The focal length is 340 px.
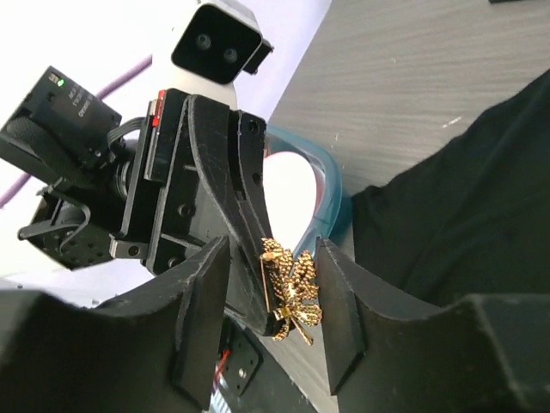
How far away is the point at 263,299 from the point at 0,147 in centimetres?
20.2

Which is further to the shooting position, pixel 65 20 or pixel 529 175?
pixel 65 20

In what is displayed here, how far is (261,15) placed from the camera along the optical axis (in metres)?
0.729

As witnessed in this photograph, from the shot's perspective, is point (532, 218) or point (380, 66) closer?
point (532, 218)

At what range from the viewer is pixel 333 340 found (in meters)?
0.105

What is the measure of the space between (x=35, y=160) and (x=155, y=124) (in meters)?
0.108

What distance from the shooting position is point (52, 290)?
684 mm

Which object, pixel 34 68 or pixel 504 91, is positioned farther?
pixel 34 68

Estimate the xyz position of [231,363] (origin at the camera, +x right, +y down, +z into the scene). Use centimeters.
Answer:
(-6.8, 23.8, 50.8)

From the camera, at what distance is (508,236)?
303 mm

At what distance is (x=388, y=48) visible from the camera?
1.772 feet

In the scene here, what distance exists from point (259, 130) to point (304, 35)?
2.248 feet

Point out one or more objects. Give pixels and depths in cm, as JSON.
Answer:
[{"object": "brooch", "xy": [290, 292], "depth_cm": 13.7}]

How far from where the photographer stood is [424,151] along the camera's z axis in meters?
0.412

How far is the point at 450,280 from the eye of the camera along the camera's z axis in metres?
0.320

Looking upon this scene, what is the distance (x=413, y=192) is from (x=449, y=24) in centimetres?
25.9

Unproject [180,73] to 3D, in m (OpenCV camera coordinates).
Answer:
(-0.056, -0.077, 0.195)

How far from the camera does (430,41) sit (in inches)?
18.82
